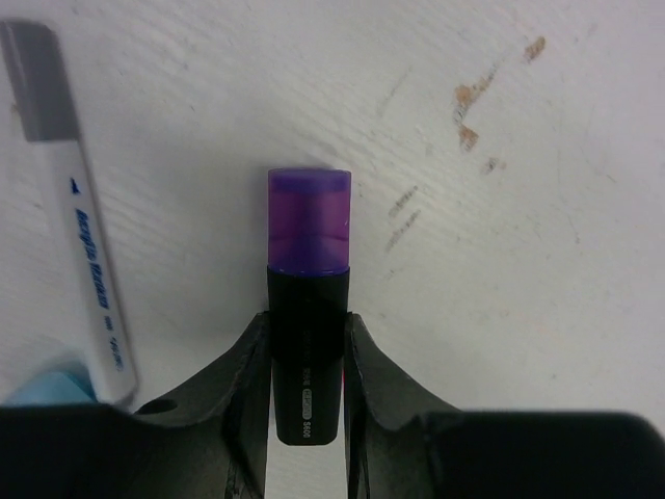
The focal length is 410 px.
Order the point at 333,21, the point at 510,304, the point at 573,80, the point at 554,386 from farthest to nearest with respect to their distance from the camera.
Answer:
the point at 554,386
the point at 510,304
the point at 573,80
the point at 333,21

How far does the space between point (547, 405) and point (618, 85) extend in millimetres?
145

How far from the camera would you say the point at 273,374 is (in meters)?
0.109

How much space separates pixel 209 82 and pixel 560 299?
16.4 cm

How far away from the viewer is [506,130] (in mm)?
148

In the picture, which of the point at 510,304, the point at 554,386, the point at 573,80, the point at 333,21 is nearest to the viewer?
the point at 333,21

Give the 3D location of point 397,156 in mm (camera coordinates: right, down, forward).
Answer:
(20, -34, 142)

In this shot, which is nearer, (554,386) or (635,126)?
(635,126)

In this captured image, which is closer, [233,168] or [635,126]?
[233,168]

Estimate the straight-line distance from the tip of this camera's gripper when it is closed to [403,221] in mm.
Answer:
48

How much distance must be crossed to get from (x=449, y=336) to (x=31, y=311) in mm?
154

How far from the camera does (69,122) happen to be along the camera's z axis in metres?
0.112

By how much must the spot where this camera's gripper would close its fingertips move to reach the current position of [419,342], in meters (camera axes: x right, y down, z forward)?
(0.042, 0.013, 0.020)

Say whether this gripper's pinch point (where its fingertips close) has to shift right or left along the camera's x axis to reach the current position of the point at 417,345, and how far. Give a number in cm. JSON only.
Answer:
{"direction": "right", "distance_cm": 4.1}

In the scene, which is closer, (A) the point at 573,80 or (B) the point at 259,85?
(B) the point at 259,85

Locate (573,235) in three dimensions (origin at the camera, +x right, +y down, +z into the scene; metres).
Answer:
(0.098, -0.007, 0.168)

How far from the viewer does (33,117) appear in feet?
0.359

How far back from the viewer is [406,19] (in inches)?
5.07

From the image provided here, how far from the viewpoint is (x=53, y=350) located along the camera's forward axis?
137 mm

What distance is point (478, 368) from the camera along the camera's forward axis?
7.05 inches

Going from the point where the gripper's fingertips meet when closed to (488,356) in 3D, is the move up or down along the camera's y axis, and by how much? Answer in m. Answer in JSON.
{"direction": "down", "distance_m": 0.021}

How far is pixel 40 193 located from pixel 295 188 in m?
0.078

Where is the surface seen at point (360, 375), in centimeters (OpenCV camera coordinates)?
(0.5, 2.7, 8.8)

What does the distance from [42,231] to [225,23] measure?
3.37 inches

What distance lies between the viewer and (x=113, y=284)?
135 millimetres

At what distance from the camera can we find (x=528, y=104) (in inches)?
5.76

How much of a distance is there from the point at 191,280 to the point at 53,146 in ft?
0.185
